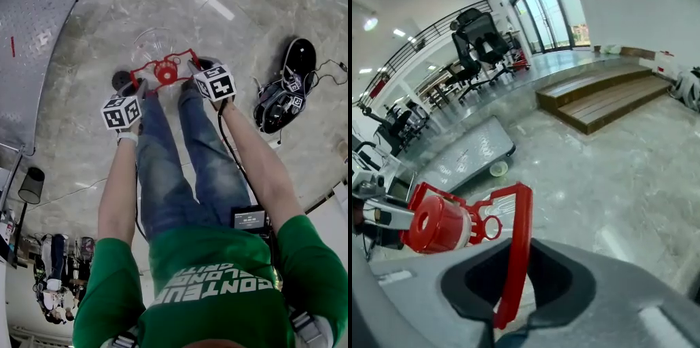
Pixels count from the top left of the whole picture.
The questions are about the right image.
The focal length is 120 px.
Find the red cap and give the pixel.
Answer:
[435,222]

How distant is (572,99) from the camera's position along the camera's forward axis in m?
0.888

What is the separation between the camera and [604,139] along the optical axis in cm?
70.5

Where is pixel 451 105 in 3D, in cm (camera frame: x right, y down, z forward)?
(-171.3, -161.8, 226.6)

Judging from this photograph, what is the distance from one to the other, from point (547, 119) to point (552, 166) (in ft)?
1.827

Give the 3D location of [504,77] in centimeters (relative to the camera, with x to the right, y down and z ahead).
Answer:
(-35.7, -168.4, 172.8)

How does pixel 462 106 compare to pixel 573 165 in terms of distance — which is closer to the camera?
pixel 573 165

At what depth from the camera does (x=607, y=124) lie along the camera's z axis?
0.758 meters

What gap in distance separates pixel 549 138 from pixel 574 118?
0.236 meters

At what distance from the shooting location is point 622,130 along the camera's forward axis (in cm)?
69.5

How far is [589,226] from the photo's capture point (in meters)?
0.462

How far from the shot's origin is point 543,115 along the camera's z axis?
1.099 m

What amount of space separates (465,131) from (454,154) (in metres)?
0.300

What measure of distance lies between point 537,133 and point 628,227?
2.856 feet

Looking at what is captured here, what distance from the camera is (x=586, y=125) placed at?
708 millimetres

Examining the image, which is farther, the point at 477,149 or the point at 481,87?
the point at 481,87

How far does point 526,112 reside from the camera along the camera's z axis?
3.874 feet

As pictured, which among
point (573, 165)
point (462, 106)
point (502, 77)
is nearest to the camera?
point (573, 165)
